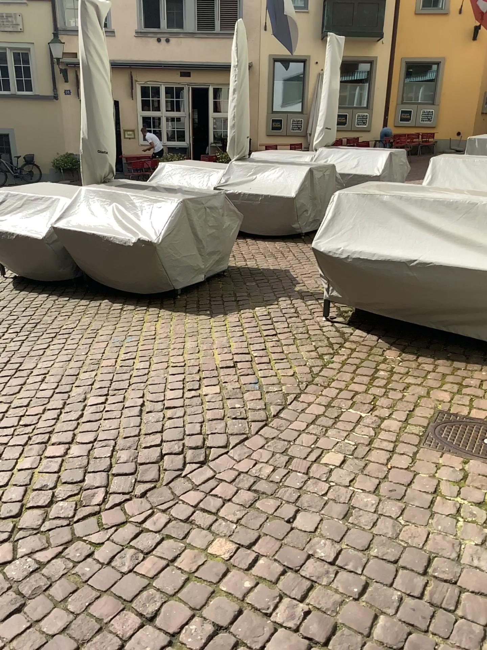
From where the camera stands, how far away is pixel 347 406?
9.44 feet

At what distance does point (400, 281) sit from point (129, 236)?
2.36 metres

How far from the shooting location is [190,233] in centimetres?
485

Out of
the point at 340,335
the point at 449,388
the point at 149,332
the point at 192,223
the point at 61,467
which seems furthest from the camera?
the point at 192,223

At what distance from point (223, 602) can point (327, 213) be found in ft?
8.80

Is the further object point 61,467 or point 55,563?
point 61,467

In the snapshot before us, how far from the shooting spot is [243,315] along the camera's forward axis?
169 inches

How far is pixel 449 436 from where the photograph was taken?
99.8 inches

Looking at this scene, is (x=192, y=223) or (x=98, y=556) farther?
(x=192, y=223)

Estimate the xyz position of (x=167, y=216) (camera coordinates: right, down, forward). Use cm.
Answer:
(-65, -89, 470)

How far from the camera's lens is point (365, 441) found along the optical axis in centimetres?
255

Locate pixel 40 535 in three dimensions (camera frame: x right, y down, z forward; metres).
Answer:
(-0.78, 0.85, 2.10)

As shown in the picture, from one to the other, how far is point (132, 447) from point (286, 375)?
1.06 metres

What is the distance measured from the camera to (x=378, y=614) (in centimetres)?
168

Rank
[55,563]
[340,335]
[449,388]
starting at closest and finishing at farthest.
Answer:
1. [55,563]
2. [449,388]
3. [340,335]

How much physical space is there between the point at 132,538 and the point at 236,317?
237 centimetres

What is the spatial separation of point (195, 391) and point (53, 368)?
3.55ft

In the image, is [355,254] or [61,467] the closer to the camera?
[61,467]

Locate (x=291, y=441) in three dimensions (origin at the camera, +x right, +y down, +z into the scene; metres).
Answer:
(0.24, 0.60, 2.60)

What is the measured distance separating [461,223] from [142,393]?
2.21 m

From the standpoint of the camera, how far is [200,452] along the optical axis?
2.57 metres

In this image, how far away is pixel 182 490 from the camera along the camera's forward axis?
2.32 metres

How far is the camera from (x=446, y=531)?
1.97m
